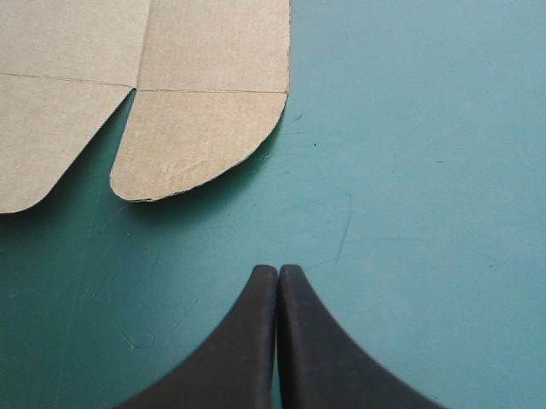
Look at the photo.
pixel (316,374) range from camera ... 0.068m
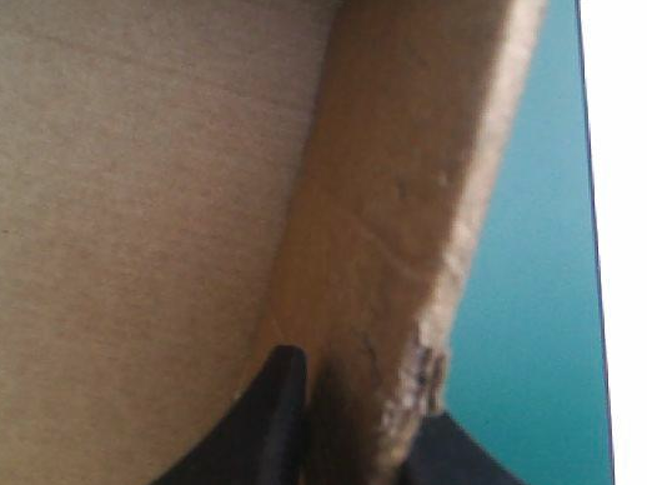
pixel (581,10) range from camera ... 0.235m
